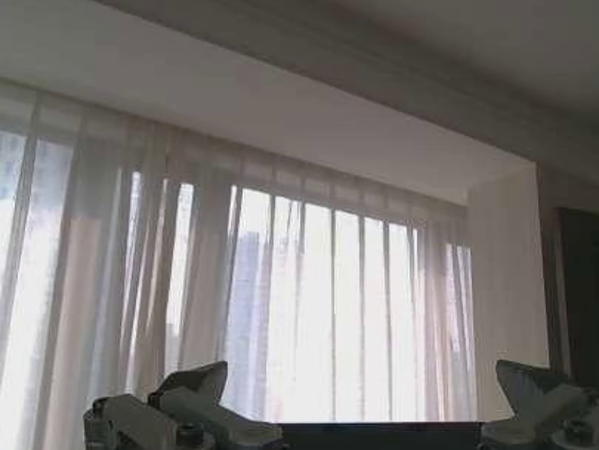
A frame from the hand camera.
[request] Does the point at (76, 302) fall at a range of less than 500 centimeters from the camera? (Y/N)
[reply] Y
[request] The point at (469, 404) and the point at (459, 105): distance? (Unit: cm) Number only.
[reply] 179.9
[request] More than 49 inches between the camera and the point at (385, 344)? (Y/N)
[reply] Y
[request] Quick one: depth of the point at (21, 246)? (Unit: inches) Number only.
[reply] 87.2
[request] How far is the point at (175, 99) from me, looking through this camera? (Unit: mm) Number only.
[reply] 2229
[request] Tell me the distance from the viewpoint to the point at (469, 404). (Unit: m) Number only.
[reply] 3.239
